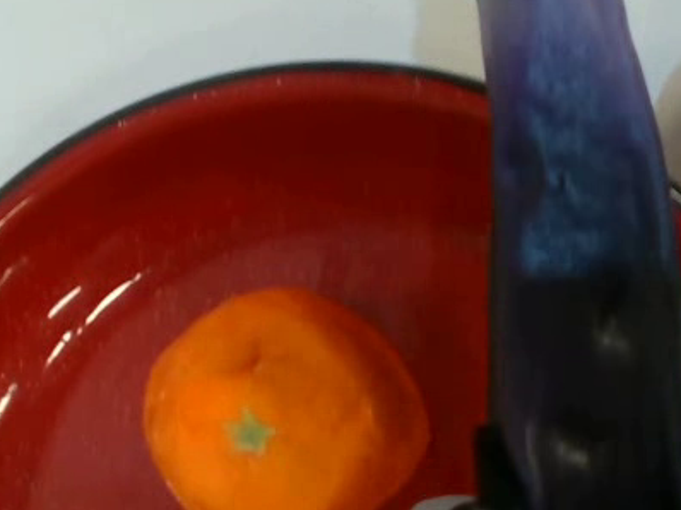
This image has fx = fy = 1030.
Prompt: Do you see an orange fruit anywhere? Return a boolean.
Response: True

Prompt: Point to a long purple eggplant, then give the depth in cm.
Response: <577, 271>, 16 cm

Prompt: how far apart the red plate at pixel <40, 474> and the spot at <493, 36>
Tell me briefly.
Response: ~19 cm

